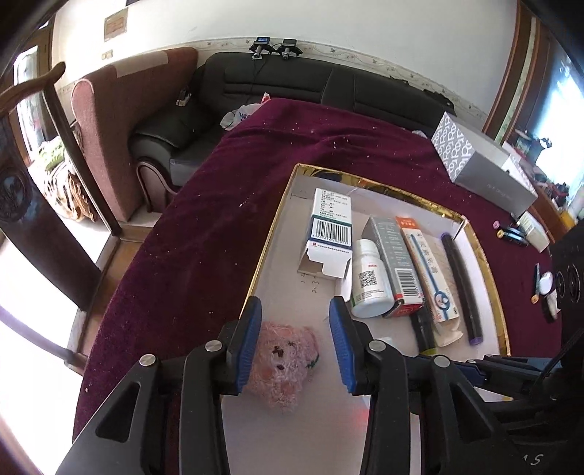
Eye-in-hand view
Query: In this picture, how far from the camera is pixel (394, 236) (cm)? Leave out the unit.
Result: 18.5
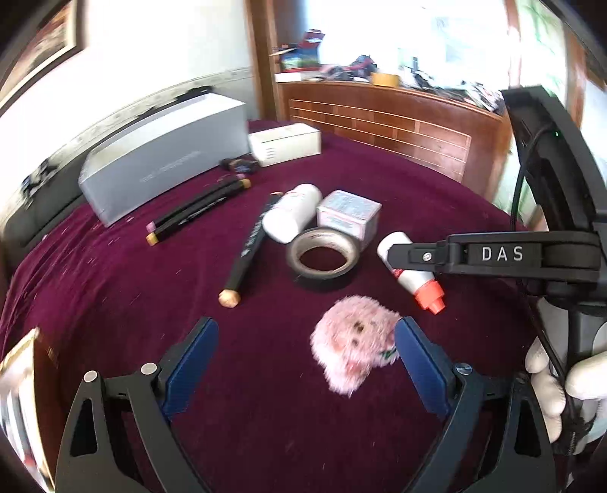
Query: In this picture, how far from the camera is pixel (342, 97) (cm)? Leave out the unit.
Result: 80.2
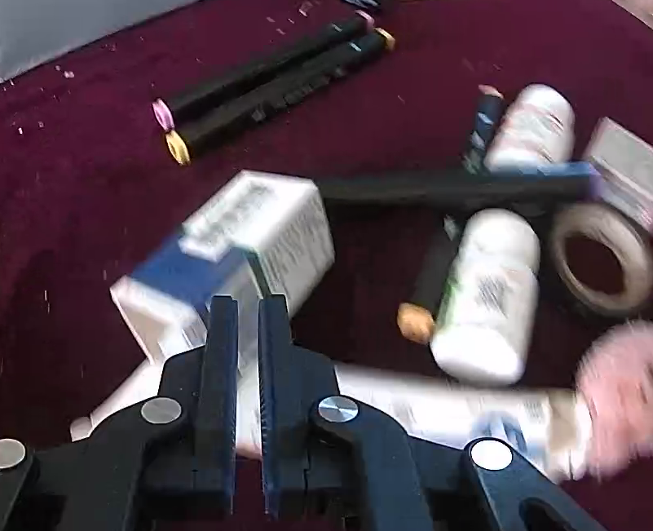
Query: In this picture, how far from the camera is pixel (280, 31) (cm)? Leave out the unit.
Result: 28.1
